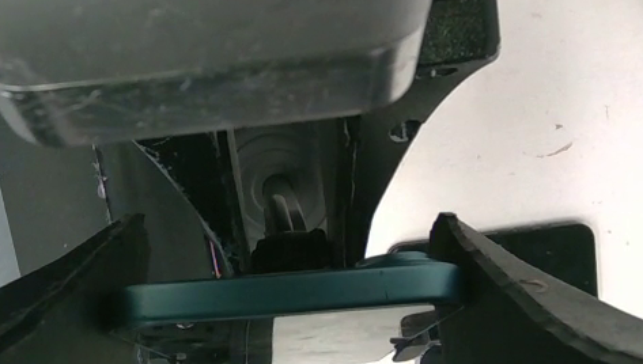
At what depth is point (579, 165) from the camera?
1.382 ft

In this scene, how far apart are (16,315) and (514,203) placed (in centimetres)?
38.0

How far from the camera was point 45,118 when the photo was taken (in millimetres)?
62

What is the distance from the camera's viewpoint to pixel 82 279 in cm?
10.3

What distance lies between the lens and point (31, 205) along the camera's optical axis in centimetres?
38.4

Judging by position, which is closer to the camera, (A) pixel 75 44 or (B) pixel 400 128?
(A) pixel 75 44

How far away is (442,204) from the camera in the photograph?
0.414 metres

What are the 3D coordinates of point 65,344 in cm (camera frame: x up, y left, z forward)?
(-2.5, 4.0, 9.1)

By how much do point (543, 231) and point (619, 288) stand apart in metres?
0.075

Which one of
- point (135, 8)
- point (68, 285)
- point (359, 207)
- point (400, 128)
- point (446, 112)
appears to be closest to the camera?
point (135, 8)

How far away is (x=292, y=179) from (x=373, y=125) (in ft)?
0.105

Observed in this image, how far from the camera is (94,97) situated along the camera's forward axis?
60 mm

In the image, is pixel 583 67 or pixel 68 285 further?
pixel 583 67

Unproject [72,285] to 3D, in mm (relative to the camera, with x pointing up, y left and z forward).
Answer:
(-18, 42, 99)

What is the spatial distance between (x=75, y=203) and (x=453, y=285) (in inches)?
12.89

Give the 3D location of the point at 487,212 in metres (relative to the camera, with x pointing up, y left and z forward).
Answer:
(-0.021, -0.116, 0.419)

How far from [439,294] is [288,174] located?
0.066 m

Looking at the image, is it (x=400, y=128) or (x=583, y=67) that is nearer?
(x=400, y=128)

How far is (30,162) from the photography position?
38.0 cm

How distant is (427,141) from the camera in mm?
407

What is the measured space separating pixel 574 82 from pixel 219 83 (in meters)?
0.403

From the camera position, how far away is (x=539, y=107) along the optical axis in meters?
0.412

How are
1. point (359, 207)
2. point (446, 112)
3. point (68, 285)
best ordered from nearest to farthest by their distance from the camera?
point (68, 285), point (359, 207), point (446, 112)
